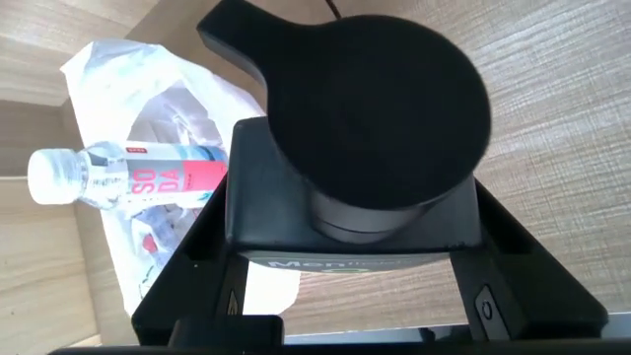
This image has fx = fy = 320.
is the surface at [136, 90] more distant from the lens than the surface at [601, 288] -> yep
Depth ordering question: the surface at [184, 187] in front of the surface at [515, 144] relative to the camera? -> nope
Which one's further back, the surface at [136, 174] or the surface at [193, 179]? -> the surface at [193, 179]
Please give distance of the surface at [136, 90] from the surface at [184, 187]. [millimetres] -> roughly 96 millimetres
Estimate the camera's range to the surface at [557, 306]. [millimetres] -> roughly 67 millimetres
